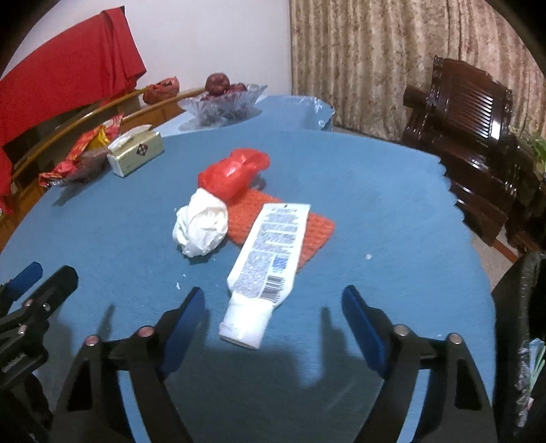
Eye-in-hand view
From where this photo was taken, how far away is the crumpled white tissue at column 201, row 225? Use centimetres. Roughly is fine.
Approximately 16 cm.
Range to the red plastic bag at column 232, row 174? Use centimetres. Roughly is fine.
Approximately 20 cm.
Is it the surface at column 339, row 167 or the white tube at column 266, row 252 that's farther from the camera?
The surface at column 339, row 167.
